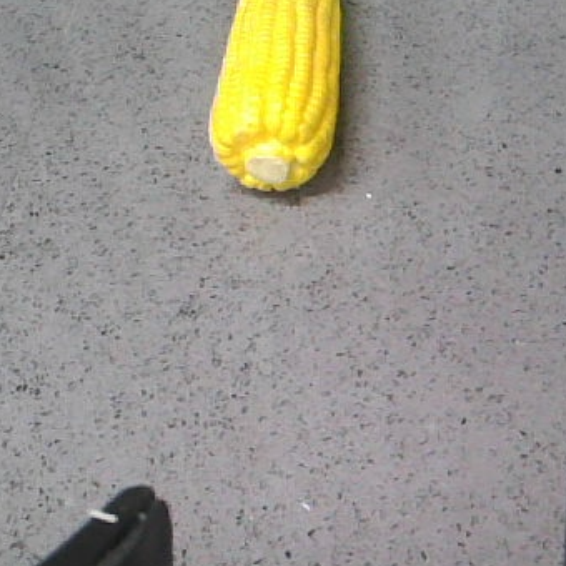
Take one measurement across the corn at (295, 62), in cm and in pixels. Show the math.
Physical size ≈ 4.8 cm
Edge pixels: (225, 57), (338, 66)
Size in pixels = √((338 - 225)² + (66 - 57)²) = 113 px
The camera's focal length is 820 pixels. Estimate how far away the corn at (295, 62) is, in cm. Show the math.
Distance = focal length × physical size / size in pixels = 820 × 4.8 / 113 = 34.8 cm
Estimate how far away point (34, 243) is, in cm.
33.9
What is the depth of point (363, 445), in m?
0.281
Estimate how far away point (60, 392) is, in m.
0.296
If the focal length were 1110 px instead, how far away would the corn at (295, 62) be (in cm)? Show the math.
Distance = focal length × physical size / size in pixels = 1110 × 4.8 / 113 = 47.2 cm
